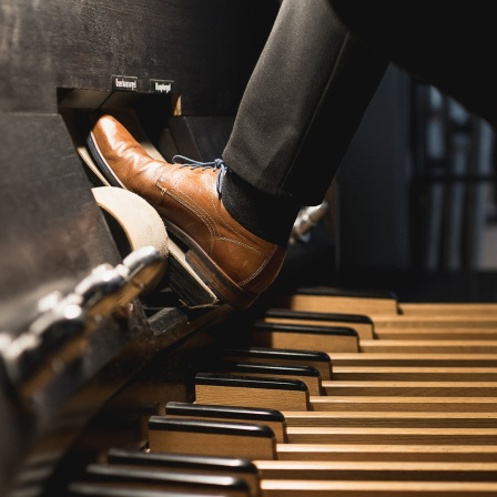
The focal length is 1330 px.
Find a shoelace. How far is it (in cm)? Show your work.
Position in the image: (204, 166)
Edges: (173, 156), (224, 175)
Size in pixels = sqrt((224 - 173)**2 + (175 - 156)**2) = 54 px
Actual size ~ 6.7 cm
Depth = focal length * actual size / size in pixels = 1330 * 6.7 / 54 = 165.0 cm
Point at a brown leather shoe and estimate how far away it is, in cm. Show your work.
Position in the image: (191, 213)
Edges: (95, 122), (266, 286)
Size in pixels = sqrt((266 - 95)**2 + (286 - 122)**2) = 237 px
Actual size ~ 28.3 cm
Depth = focal length * actual size / size in pixels = 1330 * 28.3 / 237 = 158.8 cm
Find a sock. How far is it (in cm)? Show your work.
Position in the image: (259, 210)
Edges: (223, 184), (290, 232)
Size in pixels = sqrt((290 - 223)**2 + (232 - 184)**2) = 82 px
Actual size ~ 9.6 cm
Depth = focal length * actual size / size in pixels = 1330 * 9.6 / 82 = 155.7 cm
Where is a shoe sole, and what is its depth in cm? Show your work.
Position in the image: (189, 262)
Edges: (87, 140), (242, 308)
Size in pixels = sqrt((242 - 87)**2 + (308 - 140)**2) = 229 px
Actual size ~ 27.3 cm
Depth = focal length * actual size / size in pixels = 1330 * 27.3 / 229 = 158.6 cm
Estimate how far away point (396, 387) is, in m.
1.609
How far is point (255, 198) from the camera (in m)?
1.565
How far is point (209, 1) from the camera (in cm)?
186.2
